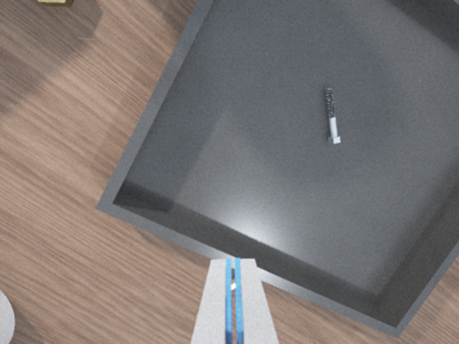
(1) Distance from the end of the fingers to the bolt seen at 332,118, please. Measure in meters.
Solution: Roughly 0.116 meters.
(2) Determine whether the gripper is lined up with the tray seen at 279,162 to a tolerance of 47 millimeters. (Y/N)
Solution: Y
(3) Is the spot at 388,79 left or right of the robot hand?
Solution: Right, no doubt.
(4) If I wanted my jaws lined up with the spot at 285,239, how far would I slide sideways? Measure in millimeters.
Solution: 34 millimeters right or so.
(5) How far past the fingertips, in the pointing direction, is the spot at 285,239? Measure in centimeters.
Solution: That'd be 9.1 centimeters.
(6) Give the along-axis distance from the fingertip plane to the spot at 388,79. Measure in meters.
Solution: Around 0.111 meters to go.
